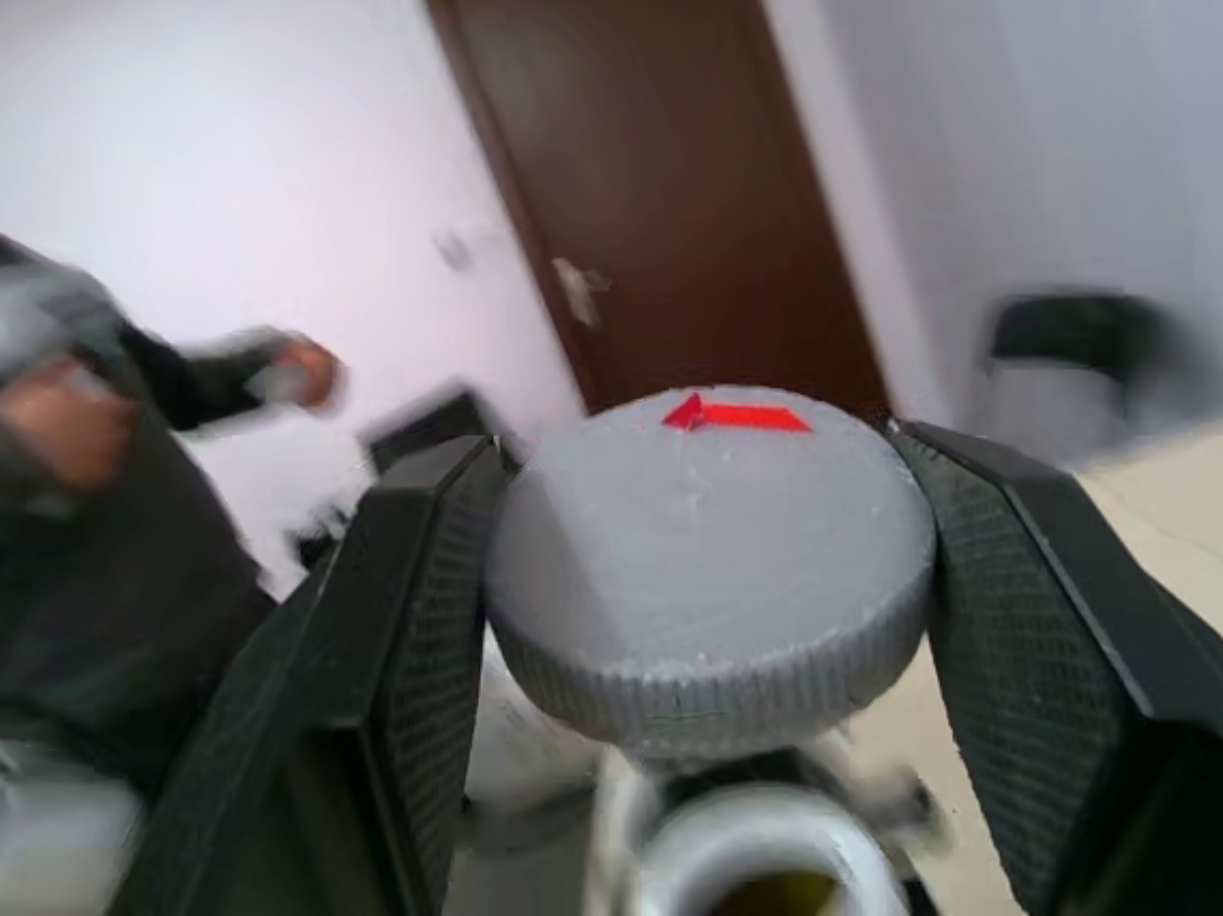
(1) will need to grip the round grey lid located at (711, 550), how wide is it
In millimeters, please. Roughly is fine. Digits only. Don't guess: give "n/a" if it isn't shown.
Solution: 46
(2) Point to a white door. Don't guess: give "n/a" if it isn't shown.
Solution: n/a
